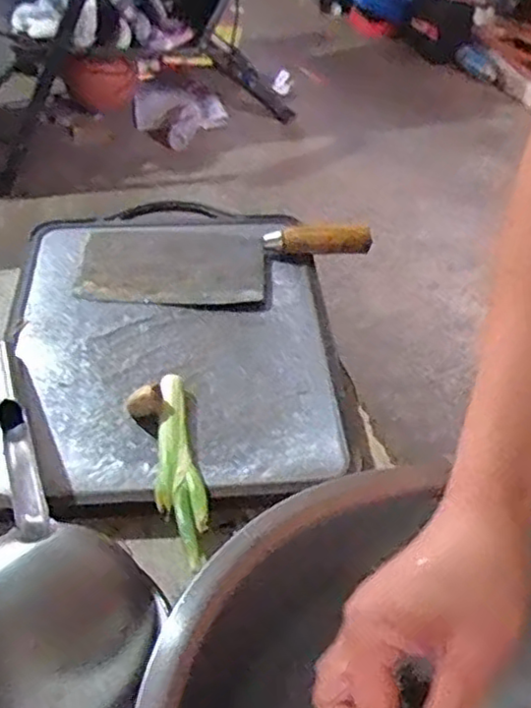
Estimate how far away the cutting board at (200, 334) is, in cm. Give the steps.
Endpoints: (17, 359), (336, 359)
True size ≈ 29.8 cm
Size in pixels = 336 - 17 = 319 px
Focal length ≈ 680 px
Depth = focal length · true size / size in pixels = 680 · 29.8 / 319 = 63.5 cm
